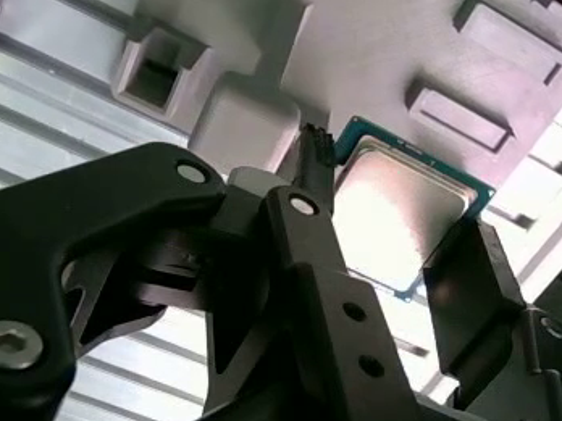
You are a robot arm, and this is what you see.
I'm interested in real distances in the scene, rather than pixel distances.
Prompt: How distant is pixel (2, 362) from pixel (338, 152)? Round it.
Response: Best guess: 0.09 m.

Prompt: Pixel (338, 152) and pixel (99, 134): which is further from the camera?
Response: Pixel (99, 134), it's more distant.

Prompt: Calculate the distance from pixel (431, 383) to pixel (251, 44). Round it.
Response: The distance is about 0.27 m.

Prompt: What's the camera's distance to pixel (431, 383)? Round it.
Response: Roughly 0.45 m from the viewpoint.

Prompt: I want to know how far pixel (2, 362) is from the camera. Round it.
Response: Its depth is about 0.07 m.

